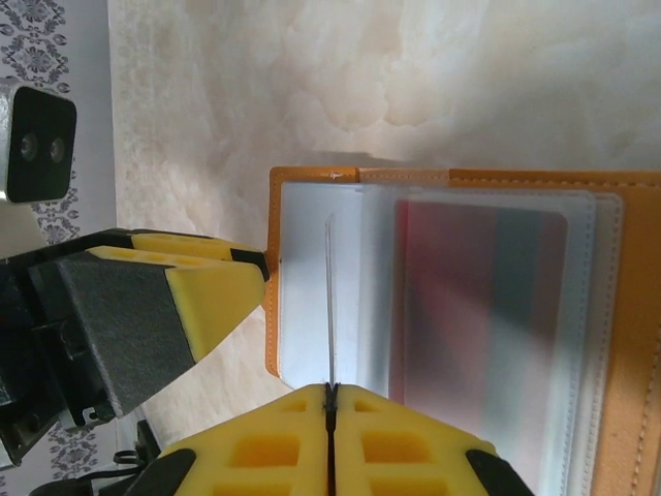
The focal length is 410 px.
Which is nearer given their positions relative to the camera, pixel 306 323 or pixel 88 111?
pixel 306 323

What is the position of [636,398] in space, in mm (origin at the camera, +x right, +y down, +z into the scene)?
(67, 32, 87)

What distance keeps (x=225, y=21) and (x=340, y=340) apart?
0.20m

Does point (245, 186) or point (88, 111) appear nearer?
point (245, 186)

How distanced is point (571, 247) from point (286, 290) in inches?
4.84

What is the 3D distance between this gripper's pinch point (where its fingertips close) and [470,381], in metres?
0.05

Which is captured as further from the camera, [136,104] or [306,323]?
[136,104]

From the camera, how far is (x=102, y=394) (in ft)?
0.50

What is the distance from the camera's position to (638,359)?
86 millimetres

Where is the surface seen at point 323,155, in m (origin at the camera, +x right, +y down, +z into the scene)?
(-0.003, -0.042, 0.178)

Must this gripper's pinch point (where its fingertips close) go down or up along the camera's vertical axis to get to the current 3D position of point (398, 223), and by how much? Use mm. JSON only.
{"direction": "up", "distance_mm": 45}

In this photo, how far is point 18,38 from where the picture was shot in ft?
1.67

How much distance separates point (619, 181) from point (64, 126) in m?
0.19

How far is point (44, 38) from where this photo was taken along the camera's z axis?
1.717 feet

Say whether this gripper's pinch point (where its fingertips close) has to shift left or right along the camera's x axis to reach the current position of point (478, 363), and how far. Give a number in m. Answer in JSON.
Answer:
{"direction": "right", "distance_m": 0.041}

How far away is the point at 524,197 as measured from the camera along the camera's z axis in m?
0.10

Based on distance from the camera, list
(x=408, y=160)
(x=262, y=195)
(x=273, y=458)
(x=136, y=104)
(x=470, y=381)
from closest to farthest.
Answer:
1. (x=273, y=458)
2. (x=470, y=381)
3. (x=408, y=160)
4. (x=262, y=195)
5. (x=136, y=104)

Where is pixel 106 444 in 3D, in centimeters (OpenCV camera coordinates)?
(-41.8, 35.9, 75.0)

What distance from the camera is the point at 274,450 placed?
7.1 centimetres

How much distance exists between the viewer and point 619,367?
8.9 cm

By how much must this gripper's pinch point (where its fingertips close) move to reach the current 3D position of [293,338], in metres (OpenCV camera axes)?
(-0.017, 0.004, 0.092)

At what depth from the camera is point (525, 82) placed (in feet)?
0.35

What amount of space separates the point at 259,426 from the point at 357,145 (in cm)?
11.8

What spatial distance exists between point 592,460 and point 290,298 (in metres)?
0.12

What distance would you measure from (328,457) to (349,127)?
0.422 feet

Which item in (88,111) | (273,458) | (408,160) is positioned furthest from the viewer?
(88,111)

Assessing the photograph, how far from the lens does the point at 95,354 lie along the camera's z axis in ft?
0.45
